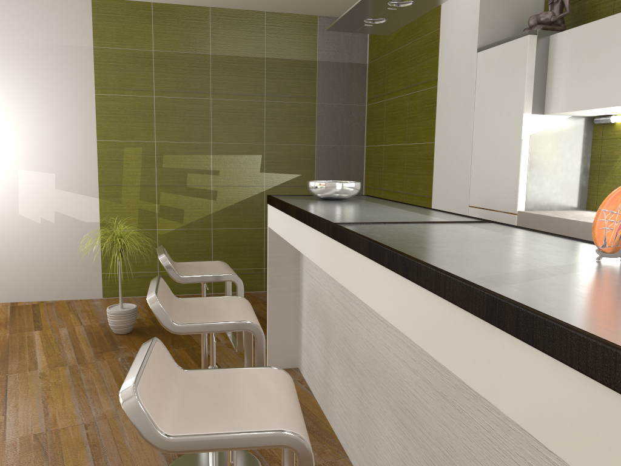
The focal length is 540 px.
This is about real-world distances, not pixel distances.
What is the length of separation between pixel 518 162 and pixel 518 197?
0.20 metres

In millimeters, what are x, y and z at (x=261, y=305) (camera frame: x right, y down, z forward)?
(-455, 675, 5012)

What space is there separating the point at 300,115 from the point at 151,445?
4.49 meters

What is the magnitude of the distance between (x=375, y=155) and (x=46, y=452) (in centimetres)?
382

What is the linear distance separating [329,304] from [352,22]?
1.37m

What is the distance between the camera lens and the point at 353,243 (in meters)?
1.69

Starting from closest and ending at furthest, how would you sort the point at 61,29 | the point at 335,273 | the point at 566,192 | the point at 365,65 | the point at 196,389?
the point at 196,389
the point at 335,273
the point at 566,192
the point at 61,29
the point at 365,65

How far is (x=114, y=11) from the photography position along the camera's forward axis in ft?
15.9

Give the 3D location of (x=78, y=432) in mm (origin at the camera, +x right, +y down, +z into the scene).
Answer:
(-1151, 989, 2669)

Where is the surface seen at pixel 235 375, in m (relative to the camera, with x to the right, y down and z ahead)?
(-0.22, 0.41, 1.55)

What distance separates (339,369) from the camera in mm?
2610

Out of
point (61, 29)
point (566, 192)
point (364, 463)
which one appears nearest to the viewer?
point (364, 463)

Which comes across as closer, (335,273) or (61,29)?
(335,273)

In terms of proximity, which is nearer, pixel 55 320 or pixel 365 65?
pixel 55 320

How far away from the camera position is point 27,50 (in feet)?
15.5

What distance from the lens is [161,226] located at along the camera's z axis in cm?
520

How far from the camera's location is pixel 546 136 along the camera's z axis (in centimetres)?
307

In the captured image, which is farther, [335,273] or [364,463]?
[364,463]

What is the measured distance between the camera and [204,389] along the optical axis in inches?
57.1

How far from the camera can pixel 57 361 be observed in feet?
11.7

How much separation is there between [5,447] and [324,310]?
5.42 ft

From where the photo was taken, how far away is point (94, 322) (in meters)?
4.42

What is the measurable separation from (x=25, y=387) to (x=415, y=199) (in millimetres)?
3068
